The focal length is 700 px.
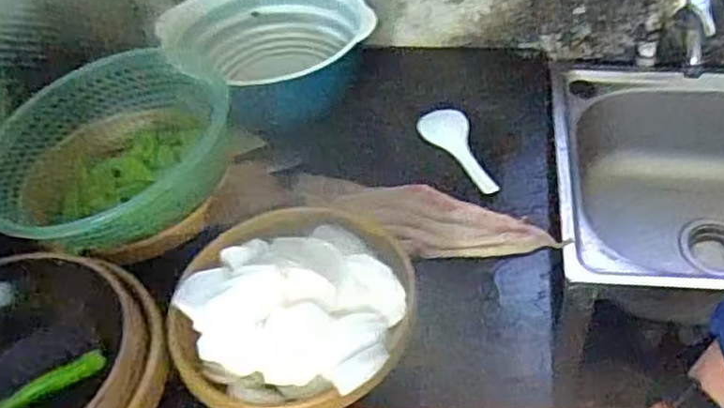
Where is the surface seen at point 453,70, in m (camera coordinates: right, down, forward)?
(0.143, -0.205, 1.053)

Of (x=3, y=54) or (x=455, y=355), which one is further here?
(x=3, y=54)

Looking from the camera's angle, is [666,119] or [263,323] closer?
[263,323]

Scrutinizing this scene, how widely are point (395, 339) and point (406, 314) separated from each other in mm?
25

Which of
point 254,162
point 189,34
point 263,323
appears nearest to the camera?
point 263,323

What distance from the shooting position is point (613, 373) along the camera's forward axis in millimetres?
765

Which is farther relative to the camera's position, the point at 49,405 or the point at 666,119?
the point at 666,119

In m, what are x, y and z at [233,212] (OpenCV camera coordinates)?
(-0.135, 0.008, 0.780)

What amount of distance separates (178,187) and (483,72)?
1.684ft

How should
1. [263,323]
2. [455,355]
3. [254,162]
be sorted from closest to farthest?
[263,323]
[455,355]
[254,162]

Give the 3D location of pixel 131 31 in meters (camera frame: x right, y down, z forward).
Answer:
(-0.356, -0.273, 1.147)

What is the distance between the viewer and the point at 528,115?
38.25 inches

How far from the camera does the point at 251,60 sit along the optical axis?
3.439ft

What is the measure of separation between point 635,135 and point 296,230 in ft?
1.93

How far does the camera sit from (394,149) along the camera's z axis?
36.41 inches

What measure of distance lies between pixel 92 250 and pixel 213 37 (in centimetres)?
40.1

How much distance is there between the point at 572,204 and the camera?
0.85 metres

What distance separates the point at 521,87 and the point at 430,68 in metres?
0.15

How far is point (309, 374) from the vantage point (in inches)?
24.85

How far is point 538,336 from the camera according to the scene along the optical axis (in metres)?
0.72

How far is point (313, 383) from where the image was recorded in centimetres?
62.9

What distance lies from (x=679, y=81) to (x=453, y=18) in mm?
360

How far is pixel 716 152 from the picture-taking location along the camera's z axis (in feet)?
3.42
